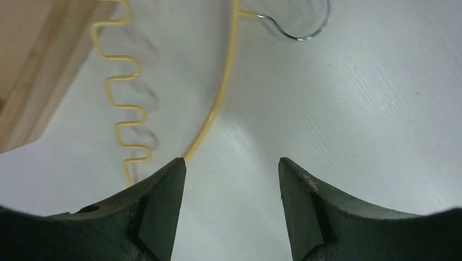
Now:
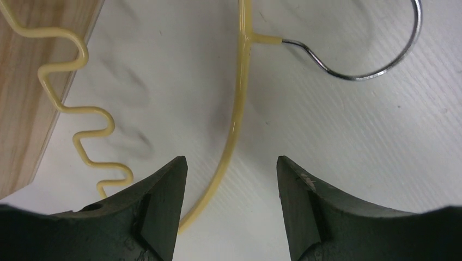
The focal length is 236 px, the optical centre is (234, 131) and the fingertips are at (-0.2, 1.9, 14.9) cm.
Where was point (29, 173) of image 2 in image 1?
[41, 127]
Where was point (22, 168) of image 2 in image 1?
[39, 120]
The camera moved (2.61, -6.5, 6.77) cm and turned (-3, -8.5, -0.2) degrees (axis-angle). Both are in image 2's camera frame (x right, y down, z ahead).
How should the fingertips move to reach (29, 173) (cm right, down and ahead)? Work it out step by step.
Match in image 1: (41, 127)
Lens distortion: small
With the camera's turn undone = (41, 127) rotated by (3, 8.5, 0.2) degrees = (93, 115)
Disparity in x = 93 - 29 = 64 px
Pixels from centre = 93 - 234 = -141 px
Depth = (focal length * move right - pixels from centre * move ahead) / disparity = (236 * 2.61 - (-141) * 6.77) / 64 = (615.96 - (-954.57)) / 64 = 1570.53 / 64 = 24.5 cm
Right of the camera: about -21.5 cm
Down from the camera: about 4.4 cm
From the fingertips = (right, down, depth) - fingertips = (-21.5, 4.4, 24.5) - (-0.2, 1.9, 14.9) = (-21.3, 2.5, 9.6) cm
Between the fingers? no
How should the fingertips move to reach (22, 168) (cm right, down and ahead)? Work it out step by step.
Match in image 1: (39, 120)
Lens distortion: small
With the camera's turn undone = (39, 120) rotated by (3, 8.5, 0.2) degrees = (91, 109)
Disparity in x = 91 - 22 = 69 px
Pixels from centre = 91 - 234 = -143 px
Depth = (focal length * move right - pixels from centre * move ahead) / disparity = (236 * 2.61 - (-143) * 6.77) / 69 = (615.96 - (-968.11)) / 69 = 1584.07 / 69 = 23.0 cm
Right of the camera: about -20.9 cm
Down from the camera: about 3.7 cm
From the fingertips = (right, down, depth) - fingertips = (-20.9, 3.7, 23.0) - (-0.2, 1.9, 14.9) = (-20.7, 1.8, 8.1) cm
Between the fingers? no
